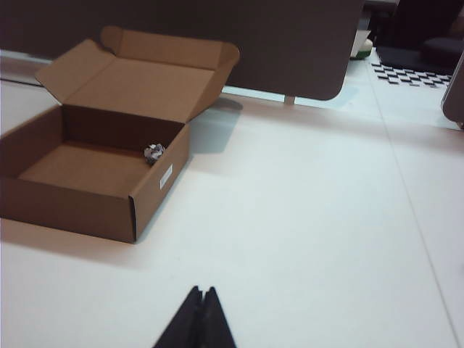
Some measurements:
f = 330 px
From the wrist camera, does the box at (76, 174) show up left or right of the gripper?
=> left
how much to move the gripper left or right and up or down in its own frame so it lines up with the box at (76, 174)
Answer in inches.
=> left by 8.5; down by 6.2
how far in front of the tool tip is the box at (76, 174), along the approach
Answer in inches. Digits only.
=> 12.5
